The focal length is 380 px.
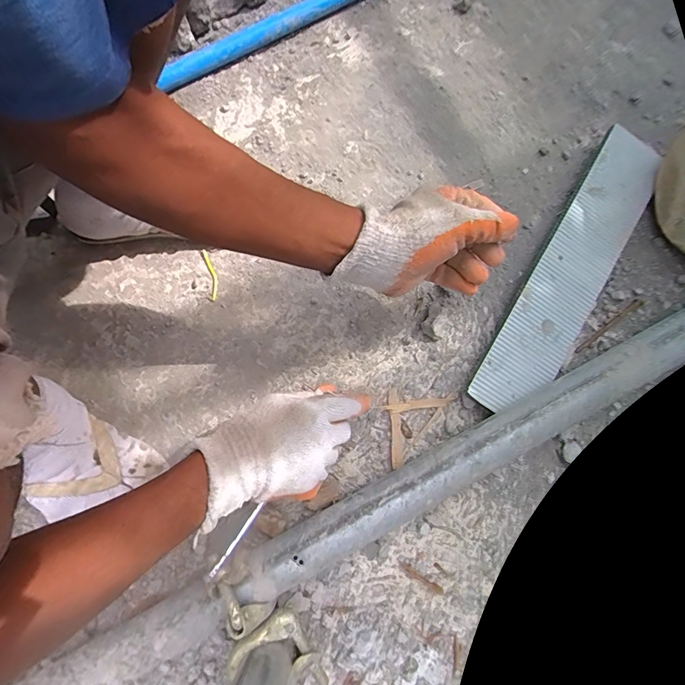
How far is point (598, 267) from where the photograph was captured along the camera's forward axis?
0.467 metres

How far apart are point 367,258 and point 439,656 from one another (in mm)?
413

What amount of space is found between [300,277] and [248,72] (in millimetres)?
319

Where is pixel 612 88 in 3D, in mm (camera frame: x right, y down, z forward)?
(393, -369, 556)

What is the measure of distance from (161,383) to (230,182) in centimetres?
29.3

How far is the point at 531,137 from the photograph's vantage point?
0.525 metres

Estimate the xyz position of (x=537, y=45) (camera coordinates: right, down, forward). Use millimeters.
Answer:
(284, -431, 555)

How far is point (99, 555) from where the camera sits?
0.247 metres

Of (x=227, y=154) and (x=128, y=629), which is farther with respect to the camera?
(x=128, y=629)

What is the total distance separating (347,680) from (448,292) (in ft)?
1.439

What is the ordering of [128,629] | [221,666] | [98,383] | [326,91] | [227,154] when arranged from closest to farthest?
1. [227,154]
2. [128,629]
3. [221,666]
4. [98,383]
5. [326,91]

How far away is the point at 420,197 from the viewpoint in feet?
1.048

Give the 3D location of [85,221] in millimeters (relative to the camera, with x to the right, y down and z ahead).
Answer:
(-300, -141, 445)

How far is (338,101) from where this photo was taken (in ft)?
1.748

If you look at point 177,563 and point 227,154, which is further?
point 177,563

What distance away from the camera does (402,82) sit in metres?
0.537

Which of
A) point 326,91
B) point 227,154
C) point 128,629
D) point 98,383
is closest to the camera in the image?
point 227,154

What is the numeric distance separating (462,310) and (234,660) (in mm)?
428

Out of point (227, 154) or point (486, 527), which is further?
point (486, 527)

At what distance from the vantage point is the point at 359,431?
0.446m

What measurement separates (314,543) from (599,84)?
0.732m

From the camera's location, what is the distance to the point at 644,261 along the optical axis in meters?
0.493

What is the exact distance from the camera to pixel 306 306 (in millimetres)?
477
